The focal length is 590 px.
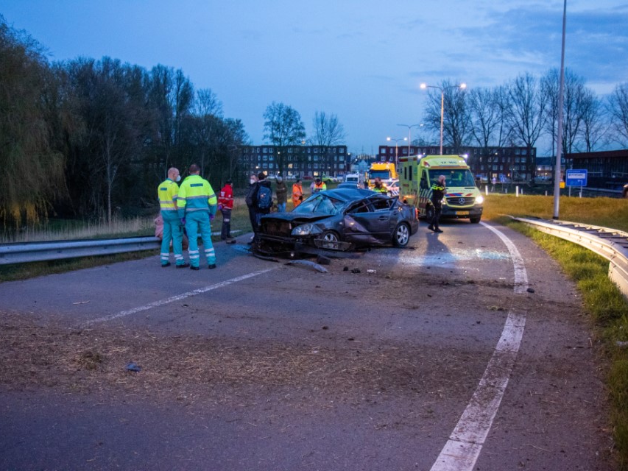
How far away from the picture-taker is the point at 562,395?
185 inches

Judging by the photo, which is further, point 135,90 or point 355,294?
point 135,90

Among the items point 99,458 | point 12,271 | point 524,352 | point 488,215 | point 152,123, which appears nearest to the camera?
point 99,458

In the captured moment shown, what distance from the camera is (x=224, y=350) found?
578cm

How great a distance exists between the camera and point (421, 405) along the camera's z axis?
4.51m

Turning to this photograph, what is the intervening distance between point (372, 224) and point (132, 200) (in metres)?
30.7

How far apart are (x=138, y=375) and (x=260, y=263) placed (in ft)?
22.1

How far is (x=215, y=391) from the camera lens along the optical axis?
187 inches

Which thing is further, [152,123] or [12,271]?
[152,123]

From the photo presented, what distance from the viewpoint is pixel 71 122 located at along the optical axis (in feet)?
92.1

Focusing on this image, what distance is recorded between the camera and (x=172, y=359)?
18.0ft

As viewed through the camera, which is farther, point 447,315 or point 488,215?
point 488,215

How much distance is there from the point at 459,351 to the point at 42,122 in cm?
2184

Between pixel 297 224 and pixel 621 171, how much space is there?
57.0 meters

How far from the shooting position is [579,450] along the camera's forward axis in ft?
12.3

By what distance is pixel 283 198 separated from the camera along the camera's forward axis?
2234 centimetres

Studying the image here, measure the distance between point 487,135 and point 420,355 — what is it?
230 feet

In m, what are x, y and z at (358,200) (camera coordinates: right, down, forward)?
(1.06, -0.83, 13.95)

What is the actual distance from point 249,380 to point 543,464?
239cm

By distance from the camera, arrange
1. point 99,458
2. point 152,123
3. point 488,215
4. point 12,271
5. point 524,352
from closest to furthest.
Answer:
point 99,458
point 524,352
point 12,271
point 488,215
point 152,123

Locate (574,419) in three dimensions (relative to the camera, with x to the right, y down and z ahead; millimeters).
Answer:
(1872, 1319, 4235)

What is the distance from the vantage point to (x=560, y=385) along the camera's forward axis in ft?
16.1

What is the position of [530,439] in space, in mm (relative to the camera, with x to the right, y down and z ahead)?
(1432, 1352, 3903)
